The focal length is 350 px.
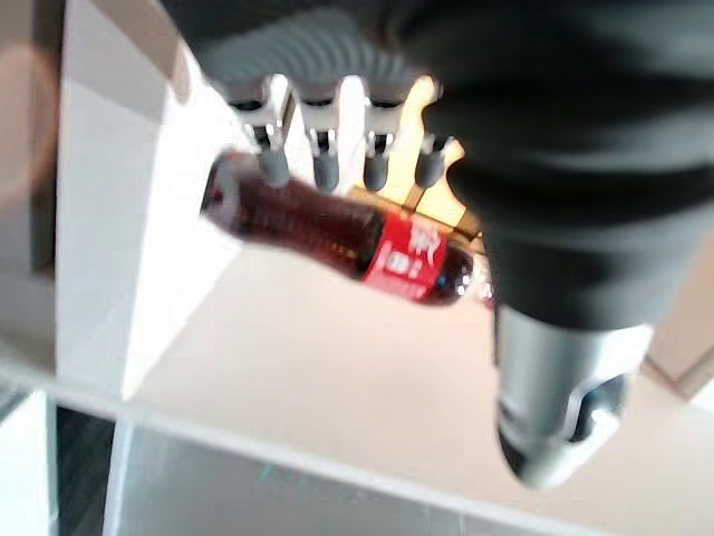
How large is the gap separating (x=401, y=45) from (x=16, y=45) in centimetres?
17.3

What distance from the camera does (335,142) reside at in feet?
0.54

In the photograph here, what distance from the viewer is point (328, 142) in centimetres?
16.1

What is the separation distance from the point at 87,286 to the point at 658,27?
0.23m

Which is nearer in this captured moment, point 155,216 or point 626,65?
point 626,65

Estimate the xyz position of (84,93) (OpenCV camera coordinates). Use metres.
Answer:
(-0.106, -0.074, 0.132)

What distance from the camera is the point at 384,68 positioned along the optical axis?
0.07m

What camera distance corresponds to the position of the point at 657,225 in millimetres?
52

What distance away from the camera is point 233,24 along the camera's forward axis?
0.07 metres

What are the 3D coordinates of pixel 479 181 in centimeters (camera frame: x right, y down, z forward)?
(2.1, -1.9, 6.3)

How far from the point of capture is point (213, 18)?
0.07m

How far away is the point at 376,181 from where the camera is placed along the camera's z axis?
7.49 inches

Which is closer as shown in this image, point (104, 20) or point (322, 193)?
point (104, 20)

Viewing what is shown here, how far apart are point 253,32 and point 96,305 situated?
0.18 metres

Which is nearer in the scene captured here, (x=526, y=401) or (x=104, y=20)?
(x=526, y=401)

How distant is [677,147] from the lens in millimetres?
46

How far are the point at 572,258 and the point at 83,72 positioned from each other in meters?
0.17

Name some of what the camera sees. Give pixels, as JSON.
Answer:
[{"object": "cola bottle", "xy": [347, 237]}]
